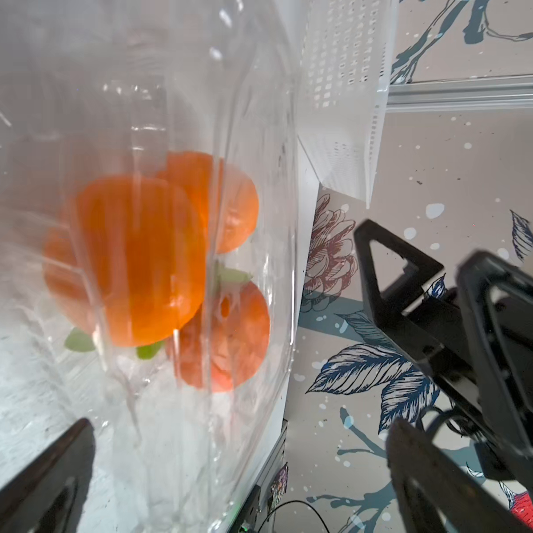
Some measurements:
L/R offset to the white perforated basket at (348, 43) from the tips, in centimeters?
13.2 centimeters right

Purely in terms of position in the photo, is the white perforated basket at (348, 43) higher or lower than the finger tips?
higher

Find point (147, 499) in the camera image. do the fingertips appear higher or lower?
higher

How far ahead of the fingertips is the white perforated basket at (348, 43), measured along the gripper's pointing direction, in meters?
0.368 meters

